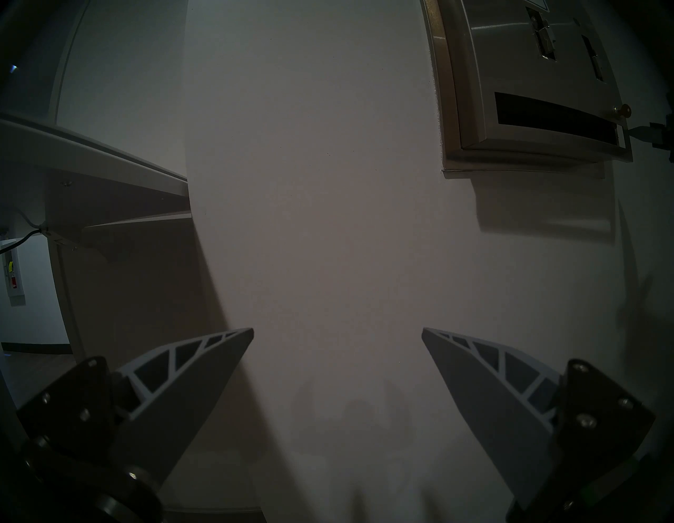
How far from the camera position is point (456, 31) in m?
0.233

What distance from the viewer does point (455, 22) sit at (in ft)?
0.757

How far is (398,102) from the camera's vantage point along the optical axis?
271 mm

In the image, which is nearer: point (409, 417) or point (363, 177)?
point (363, 177)

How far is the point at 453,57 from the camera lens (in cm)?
24.5

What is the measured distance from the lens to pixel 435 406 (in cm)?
33.7

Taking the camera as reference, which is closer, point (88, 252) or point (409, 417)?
point (409, 417)

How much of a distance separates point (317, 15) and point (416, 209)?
249 millimetres

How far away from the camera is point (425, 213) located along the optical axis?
29.5cm

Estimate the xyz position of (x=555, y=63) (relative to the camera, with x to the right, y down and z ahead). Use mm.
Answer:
(280, -254, 239)

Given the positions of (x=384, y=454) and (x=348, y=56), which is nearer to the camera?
(x=348, y=56)

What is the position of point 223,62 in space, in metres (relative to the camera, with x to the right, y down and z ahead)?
(-0.118, -0.209, 0.233)

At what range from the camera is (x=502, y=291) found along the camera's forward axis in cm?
33.0

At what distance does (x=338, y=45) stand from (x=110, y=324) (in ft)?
1.978

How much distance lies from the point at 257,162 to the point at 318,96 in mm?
95

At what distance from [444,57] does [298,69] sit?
0.162 meters

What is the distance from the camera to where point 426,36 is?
0.865 feet

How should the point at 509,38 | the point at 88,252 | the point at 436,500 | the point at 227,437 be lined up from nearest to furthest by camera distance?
the point at 509,38, the point at 227,437, the point at 436,500, the point at 88,252

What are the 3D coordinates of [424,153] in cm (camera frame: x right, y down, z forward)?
(10.1, -12.5, 28.4)

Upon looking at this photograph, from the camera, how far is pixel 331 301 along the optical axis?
29.0 centimetres

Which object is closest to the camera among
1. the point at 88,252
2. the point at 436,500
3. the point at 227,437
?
the point at 227,437

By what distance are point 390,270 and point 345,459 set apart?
0.879ft

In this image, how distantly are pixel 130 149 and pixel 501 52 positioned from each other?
0.655m
